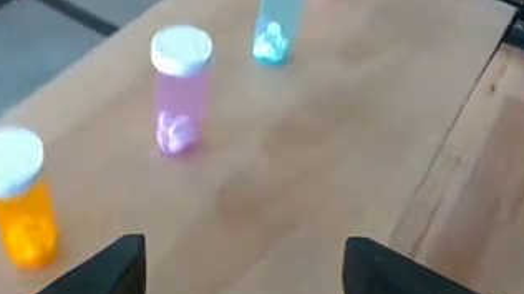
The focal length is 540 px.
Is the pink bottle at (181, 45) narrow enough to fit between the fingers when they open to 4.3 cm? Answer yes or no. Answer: Yes.
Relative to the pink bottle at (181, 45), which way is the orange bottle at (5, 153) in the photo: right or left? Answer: left
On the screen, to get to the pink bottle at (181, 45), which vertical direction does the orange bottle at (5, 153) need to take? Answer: up
